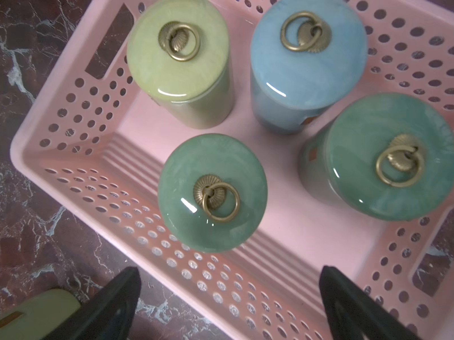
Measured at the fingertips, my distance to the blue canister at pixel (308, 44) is 134 mm.
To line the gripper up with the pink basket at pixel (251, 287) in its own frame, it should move 22 mm to the right and 100 mm down.
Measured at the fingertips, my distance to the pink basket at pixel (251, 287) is 119 mm.
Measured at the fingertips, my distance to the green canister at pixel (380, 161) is 106 mm.
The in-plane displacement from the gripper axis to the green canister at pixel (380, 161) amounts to 89 mm to the right and 40 mm up.
